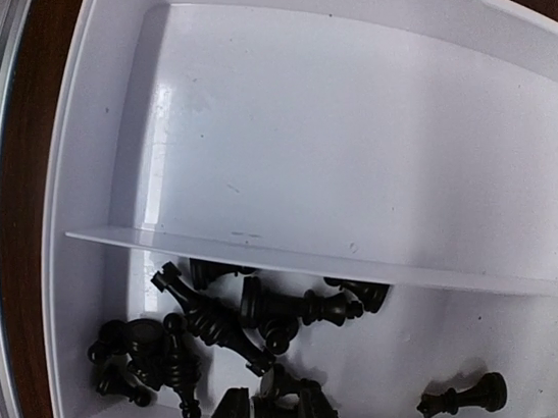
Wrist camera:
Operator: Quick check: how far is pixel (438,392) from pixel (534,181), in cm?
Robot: About 10.6 cm, straight-line.
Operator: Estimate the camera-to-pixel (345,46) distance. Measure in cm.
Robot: Looks like 12.8 cm.
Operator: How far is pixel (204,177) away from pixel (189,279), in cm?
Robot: My estimate is 4.0 cm.
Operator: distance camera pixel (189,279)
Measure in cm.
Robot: I'd estimate 12.9 cm.
